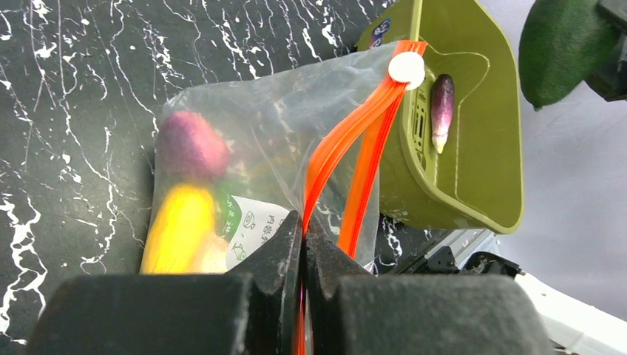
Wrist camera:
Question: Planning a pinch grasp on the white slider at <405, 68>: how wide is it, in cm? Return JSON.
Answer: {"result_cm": 1.5}

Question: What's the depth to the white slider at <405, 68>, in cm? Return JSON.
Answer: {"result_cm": 13.7}

